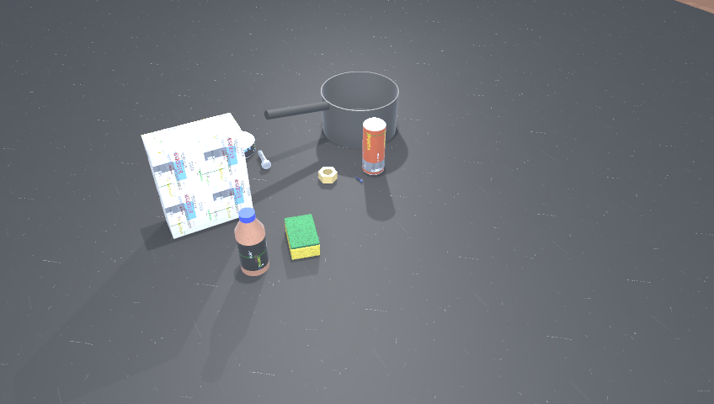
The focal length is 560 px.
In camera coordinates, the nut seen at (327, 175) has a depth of 51.6 inches.
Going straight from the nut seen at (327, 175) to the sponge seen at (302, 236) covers 8.9 inches.
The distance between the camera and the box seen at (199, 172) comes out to 43.7 inches.
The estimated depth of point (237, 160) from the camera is 44.7 inches.
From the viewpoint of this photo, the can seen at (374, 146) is 50.6 inches away.
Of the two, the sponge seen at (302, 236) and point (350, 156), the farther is point (350, 156).
